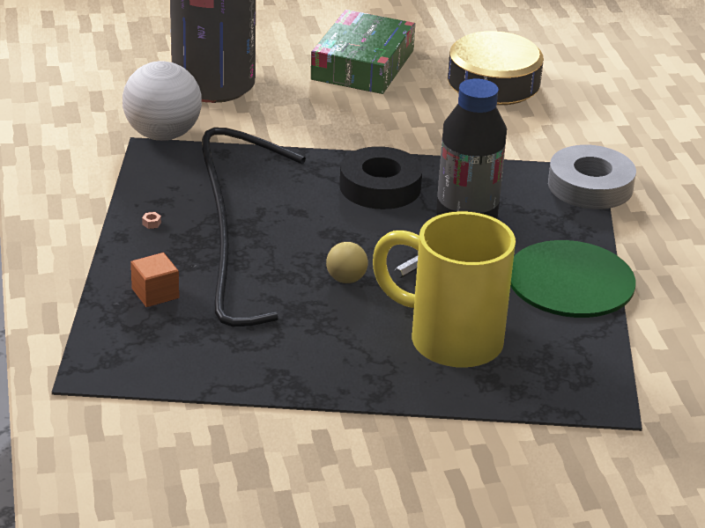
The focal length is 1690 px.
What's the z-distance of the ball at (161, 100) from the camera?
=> 1.39 metres
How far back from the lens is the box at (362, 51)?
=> 1.53 metres
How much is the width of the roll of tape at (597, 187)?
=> 0.07 metres
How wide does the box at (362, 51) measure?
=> 0.09 metres
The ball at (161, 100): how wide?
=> 0.07 metres
